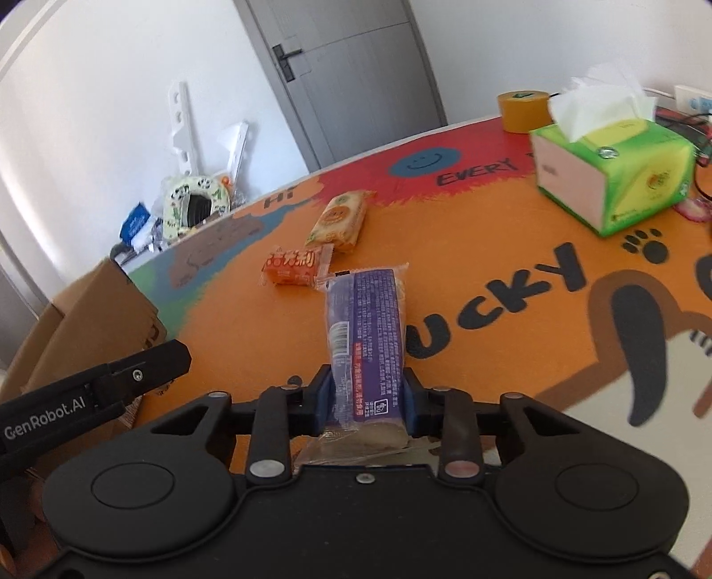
Operator: Can you tell if the green tissue box at x=619, y=178 is more than 70 mm away from the camera? (Y/N)
Robot: Y
Operator: For this image, determine the depth of the colourful mat at x=490, y=250.
Robot: 229 mm
Operator: Please give distance of the beige cracker pack at x=339, y=221 from the yellow tape roll at x=525, y=109.
Robot: 303 mm
Operator: What's the depth of the surface at x=131, y=205 in this frame?
Robot: 1668 mm
Operator: Looking at this photo, what's the depth of the orange snack pack at x=296, y=265?
Robot: 261 mm
Operator: Camera-to-beige cracker pack at x=339, y=221 range?
Robot: 287 mm
